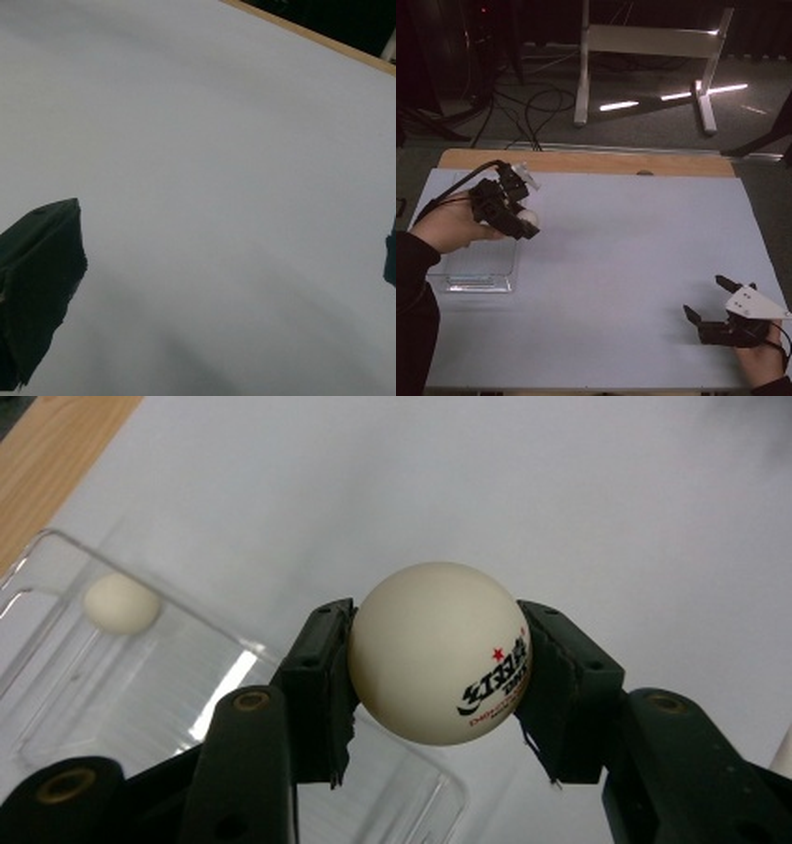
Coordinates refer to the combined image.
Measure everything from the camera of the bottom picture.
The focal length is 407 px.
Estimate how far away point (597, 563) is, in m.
0.273
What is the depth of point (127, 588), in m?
0.244
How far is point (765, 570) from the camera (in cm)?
26.7
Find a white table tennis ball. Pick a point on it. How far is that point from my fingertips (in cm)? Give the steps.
Where the fingertips would meet: at (431, 646), depth ≈ 11.4 cm
White table tennis ball: at (439, 652), depth ≈ 8.0 cm
Forward = object depth - fingertip depth = 8.0 - 11.4 = -3.4 cm
Right of the fingertips ≈ -0.1 cm
Down from the fingertips ≈ -0.1 cm
Straight-line distance = √(forward² + right² + down²) = √((-3.4)² + (-0.1)² + (-0.1)²) = 3.4 cm
